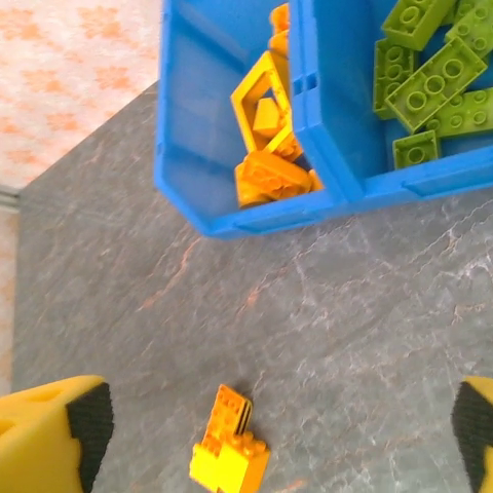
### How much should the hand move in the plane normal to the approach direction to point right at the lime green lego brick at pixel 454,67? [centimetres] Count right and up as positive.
+12.4, +6.1

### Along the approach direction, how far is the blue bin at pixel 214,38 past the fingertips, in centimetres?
39.6

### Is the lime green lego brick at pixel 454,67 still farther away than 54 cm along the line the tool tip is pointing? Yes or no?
No.

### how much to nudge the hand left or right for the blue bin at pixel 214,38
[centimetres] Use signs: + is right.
-7.0

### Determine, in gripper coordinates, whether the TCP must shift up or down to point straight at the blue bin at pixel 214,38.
up

